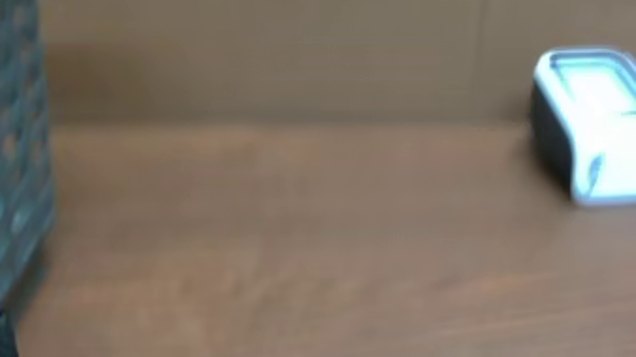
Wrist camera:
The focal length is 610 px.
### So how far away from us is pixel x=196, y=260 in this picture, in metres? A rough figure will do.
Somewhere near 0.44 metres.

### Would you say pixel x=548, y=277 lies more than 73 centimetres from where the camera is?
Nope.

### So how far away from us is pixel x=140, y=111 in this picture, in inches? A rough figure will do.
Depth: 26 inches.

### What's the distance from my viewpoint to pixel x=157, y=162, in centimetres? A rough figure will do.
57 centimetres from the camera.

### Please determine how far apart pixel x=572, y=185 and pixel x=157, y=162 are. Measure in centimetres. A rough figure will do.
37 centimetres or so.

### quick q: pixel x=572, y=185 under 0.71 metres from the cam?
Yep.

